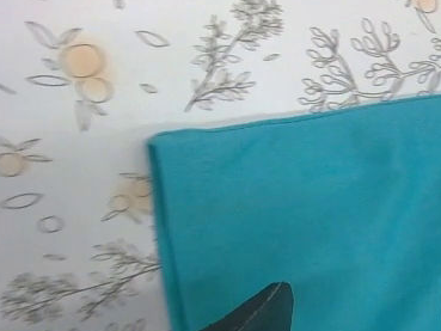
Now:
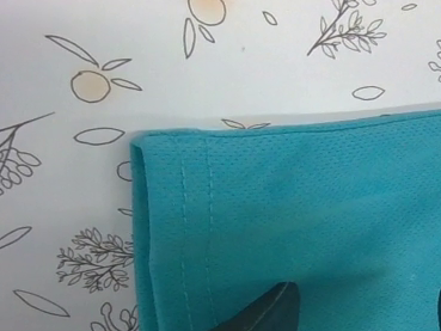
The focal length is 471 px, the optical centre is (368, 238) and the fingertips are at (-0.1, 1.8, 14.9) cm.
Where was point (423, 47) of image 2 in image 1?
[291, 87]
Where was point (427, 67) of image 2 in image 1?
[297, 103]
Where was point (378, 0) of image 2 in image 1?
[242, 57]
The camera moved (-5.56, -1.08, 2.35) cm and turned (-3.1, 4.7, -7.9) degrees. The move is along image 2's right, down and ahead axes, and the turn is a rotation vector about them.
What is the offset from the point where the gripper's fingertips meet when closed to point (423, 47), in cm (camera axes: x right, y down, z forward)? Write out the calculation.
Same point in image 1: (291, 87)
Lens distortion: small
With the camera's turn undone = (291, 87) rotated by (3.1, -4.7, 7.9) degrees = (273, 44)
Disparity in x = 273 - 423 = -150 px
Pixels from centre = 273 - 368 = -95 px
Depth = (focal length * move right - pixels from centre * move ahead) / disparity = (471 * (-5.56) - (-95) * 2.35) / (-150) = (-2618.76 - (-223.25)) / (-150) = -2395.51 / (-150) = 16.0 cm
Right of the camera = (x - centre x) * depth / focal length = (423 - 368) * 16.0 / 471 = 1.9 cm
Down from the camera = (y - centre y) * depth / focal length = (47 - 238) * 16.0 / 471 = -6.5 cm
From the fingertips = (right, down, depth) - fingertips = (1.9, -6.5, 16.0) - (-0.1, 1.8, 14.9) = (2.0, -8.3, 1.1) cm
Between the fingers? no
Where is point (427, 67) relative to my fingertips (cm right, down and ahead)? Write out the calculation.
Same point in image 1: (297, 103)
Lens distortion: small
With the camera's turn undone = (297, 103) rotated by (3.1, -4.7, 7.9) degrees = (277, 61)
Disparity in x = 277 - 427 = -150 px
Pixels from centre = 277 - 368 = -91 px
Depth = (focal length * move right - pixels from centre * move ahead) / disparity = (471 * (-5.56) - (-91) * 2.35) / (-150) = (-2618.76 - (-213.85)) / (-150) = -2404.91 / (-150) = 16.0 cm
Right of the camera = (x - centre x) * depth / focal length = (427 - 368) * 16.0 / 471 = 2.0 cm
Down from the camera = (y - centre y) * depth / focal length = (67 - 238) * 16.0 / 471 = -5.8 cm
From the fingertips = (right, down, depth) - fingertips = (2.0, -5.8, 16.0) - (-0.1, 1.8, 14.9) = (2.1, -7.6, 1.1) cm
Between the fingers? no
